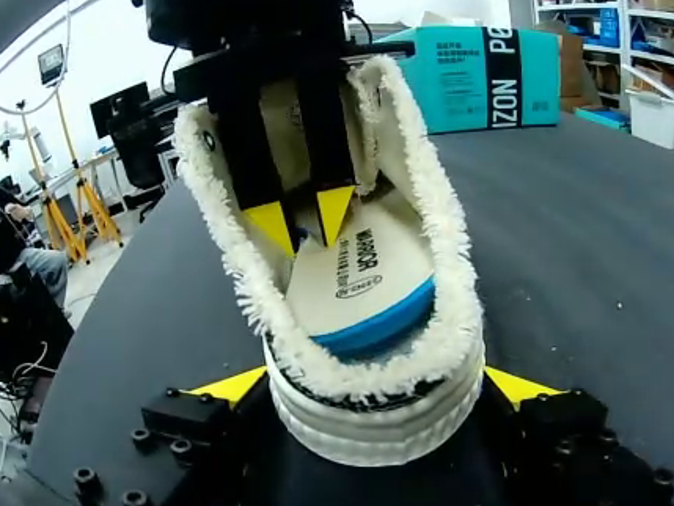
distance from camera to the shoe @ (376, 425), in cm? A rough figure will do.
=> 7 cm.
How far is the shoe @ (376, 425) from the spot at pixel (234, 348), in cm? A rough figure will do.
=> About 9 cm apart.
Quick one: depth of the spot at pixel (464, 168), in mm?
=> The camera is 280 mm from the spot at pixel (464, 168).
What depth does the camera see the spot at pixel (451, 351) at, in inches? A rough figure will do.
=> Its depth is about 3 in.
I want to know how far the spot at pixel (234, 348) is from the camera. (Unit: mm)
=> The spot at pixel (234, 348) sits about 144 mm away.
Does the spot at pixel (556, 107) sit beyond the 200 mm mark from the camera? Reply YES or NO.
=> YES
